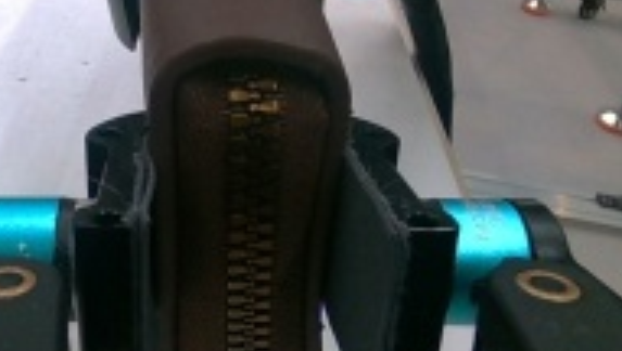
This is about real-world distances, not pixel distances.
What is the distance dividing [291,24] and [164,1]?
0.019 m

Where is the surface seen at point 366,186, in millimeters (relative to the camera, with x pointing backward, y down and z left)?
(-89, 1, -6)

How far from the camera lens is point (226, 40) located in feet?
0.276

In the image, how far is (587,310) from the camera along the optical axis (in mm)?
76

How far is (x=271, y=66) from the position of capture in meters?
0.086

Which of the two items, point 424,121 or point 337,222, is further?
point 424,121

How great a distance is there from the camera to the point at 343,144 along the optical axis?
0.093 metres

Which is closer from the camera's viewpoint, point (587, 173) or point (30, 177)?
point (30, 177)

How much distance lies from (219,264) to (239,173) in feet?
0.043

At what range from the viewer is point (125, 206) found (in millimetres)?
80

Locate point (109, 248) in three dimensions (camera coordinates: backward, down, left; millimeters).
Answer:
(-77, 8, 23)

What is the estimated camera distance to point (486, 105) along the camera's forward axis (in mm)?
1613

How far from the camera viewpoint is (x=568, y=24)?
2022mm

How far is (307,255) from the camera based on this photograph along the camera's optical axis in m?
0.096

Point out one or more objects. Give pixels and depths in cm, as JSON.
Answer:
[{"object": "wallet", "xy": [239, 50], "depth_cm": 8.4}]

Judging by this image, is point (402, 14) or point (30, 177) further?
point (402, 14)

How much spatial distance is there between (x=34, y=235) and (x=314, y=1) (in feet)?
0.161

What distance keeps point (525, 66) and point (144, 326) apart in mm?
1803
